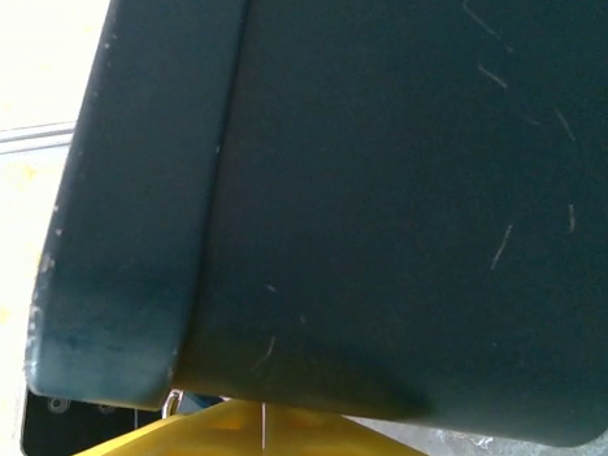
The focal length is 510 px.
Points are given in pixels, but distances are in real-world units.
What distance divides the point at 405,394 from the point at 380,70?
4.2 cm

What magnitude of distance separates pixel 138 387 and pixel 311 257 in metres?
0.03

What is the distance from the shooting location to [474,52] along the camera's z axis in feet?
0.24

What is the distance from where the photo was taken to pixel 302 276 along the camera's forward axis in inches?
2.39

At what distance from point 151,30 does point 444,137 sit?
4.0 cm

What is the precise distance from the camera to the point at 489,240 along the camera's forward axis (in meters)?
0.07

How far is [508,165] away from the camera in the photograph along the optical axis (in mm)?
70

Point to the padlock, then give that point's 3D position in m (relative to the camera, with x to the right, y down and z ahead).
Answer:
(404, 178), at (0.013, -0.006, 0.066)

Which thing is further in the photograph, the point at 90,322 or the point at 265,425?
the point at 265,425

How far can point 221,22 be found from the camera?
0.208 feet

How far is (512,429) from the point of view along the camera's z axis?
0.233 ft

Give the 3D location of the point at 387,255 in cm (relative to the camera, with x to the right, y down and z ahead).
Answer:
(1.0, 0.3, 6.4)

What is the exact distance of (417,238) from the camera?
65mm

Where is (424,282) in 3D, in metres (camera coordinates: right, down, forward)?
(0.015, 0.007, 0.064)

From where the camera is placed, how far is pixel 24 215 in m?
0.73

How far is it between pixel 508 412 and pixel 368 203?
3.3 centimetres
